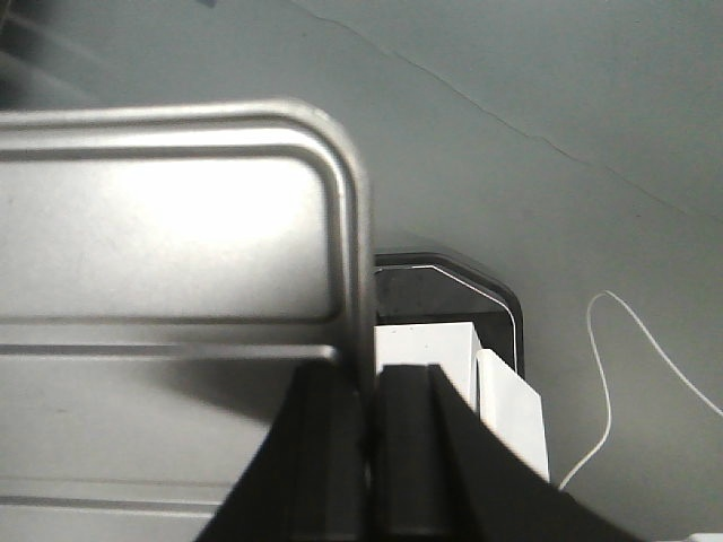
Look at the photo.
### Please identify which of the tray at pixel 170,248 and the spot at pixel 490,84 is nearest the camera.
the tray at pixel 170,248

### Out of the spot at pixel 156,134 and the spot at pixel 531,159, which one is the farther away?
the spot at pixel 531,159

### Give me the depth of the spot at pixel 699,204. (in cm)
92.5 cm

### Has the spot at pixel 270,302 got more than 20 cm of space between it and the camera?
no

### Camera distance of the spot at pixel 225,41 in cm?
119.9 cm

